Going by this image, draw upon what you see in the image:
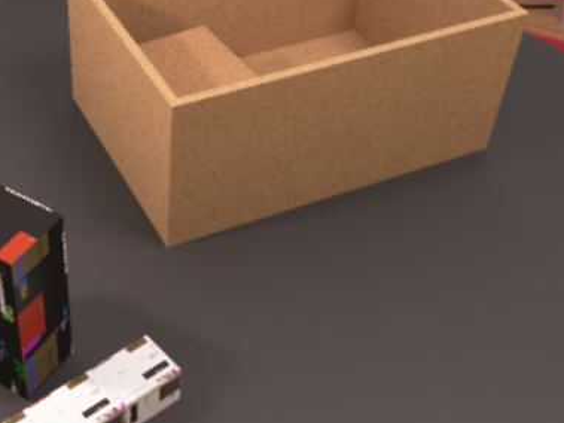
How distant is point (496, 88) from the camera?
1027 millimetres

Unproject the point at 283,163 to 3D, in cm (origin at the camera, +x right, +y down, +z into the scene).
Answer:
(0.1, -4.6, 93.5)

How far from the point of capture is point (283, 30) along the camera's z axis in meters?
1.173

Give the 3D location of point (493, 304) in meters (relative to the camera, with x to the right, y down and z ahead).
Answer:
(0.191, 0.085, 0.922)

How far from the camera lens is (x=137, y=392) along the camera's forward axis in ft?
2.487

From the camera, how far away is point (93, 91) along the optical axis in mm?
1008

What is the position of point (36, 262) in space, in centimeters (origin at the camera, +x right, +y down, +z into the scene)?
(-18.2, 3.9, 70.6)

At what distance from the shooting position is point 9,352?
0.752m

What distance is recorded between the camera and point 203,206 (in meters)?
0.917

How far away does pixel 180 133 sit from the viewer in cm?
83.9

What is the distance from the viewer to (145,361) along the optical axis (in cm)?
78.1

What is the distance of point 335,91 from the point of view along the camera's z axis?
0.905 meters
